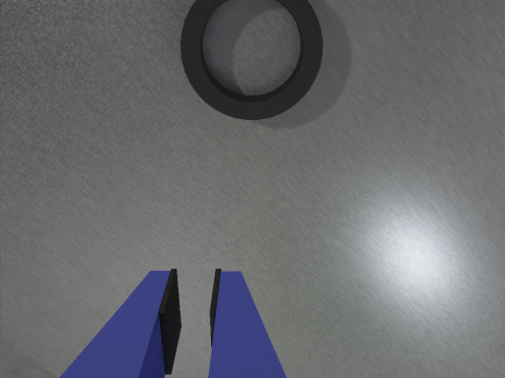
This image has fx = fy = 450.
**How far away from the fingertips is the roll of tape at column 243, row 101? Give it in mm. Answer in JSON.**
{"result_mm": 254}

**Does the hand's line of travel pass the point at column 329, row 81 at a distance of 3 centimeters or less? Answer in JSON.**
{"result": false}

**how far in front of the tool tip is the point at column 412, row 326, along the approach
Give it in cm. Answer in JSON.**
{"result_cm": 27.5}

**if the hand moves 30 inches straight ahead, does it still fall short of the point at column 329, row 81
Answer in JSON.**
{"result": false}

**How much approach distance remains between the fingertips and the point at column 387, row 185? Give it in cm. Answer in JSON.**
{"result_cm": 27.7}

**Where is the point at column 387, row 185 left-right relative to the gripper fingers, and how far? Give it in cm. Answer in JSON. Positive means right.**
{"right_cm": 13.0}

